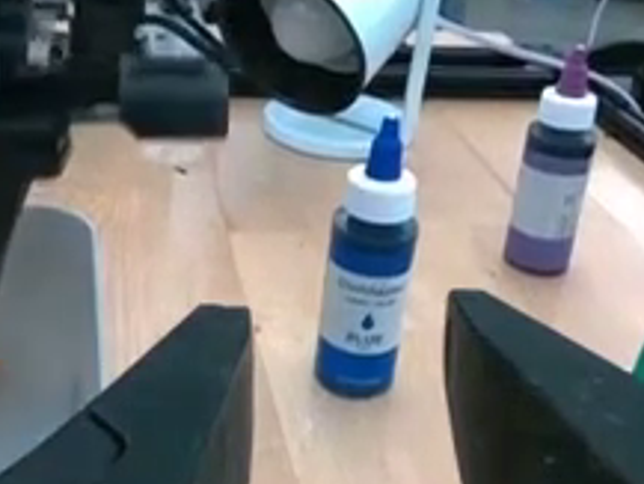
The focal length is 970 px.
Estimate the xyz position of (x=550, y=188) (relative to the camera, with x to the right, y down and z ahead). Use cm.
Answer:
(10.9, -2.6, 46.9)

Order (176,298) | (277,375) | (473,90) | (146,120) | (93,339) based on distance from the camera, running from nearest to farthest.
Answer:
(146,120) < (93,339) < (277,375) < (176,298) < (473,90)

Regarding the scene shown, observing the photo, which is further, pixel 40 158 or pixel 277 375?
pixel 277 375

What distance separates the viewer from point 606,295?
480 mm

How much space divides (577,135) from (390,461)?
0.615ft

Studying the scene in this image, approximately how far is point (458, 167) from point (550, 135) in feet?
0.463

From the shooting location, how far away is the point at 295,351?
414mm

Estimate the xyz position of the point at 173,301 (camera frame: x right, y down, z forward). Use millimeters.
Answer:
(-68, 26, 439)

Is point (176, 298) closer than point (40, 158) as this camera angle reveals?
No

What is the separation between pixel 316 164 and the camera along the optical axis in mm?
582

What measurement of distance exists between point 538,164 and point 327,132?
0.553 ft

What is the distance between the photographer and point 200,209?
0.518 meters

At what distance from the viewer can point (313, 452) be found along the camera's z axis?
1.179ft

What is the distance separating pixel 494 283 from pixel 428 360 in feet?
0.262

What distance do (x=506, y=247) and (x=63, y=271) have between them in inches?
9.50

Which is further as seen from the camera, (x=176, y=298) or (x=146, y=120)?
(x=176, y=298)

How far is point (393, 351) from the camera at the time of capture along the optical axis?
0.389 metres

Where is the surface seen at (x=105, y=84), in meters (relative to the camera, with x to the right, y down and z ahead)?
(-0.060, -0.044, 0.261)

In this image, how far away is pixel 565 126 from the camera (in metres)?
0.457

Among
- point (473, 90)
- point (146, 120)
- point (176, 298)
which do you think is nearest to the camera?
point (146, 120)

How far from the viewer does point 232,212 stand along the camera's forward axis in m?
0.522

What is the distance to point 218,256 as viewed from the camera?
0.479 metres

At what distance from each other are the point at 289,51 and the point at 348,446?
28.3 cm
